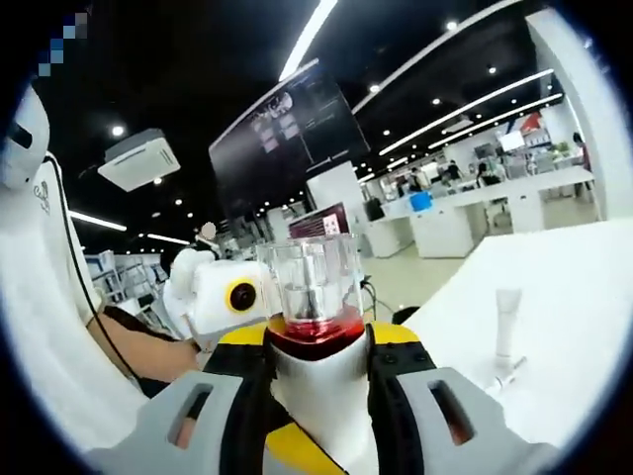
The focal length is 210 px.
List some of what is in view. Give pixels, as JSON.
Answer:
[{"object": "white tube", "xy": [505, 322]}, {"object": "table", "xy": [574, 297]}]

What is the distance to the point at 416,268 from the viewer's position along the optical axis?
270.6 centimetres

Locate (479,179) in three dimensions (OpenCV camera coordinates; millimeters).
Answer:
(2781, -935, 2748)

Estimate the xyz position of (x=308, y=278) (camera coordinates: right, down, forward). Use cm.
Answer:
(-0.4, 1.8, 8.1)

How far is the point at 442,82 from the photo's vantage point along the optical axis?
239.3 cm

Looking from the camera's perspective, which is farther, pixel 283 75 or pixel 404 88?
pixel 404 88

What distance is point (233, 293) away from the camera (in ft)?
0.443

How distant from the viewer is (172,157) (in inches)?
79.03

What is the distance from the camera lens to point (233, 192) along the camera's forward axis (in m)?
0.766

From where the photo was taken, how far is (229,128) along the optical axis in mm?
693

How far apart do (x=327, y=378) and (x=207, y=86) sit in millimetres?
2489

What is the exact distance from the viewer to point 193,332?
0.413 ft

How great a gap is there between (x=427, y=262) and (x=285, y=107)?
9.302 ft

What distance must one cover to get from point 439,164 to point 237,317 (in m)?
5.515

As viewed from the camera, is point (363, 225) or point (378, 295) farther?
point (363, 225)

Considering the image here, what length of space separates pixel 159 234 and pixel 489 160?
828.5 centimetres

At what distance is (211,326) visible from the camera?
0.123 metres

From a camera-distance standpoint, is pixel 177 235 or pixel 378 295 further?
pixel 177 235
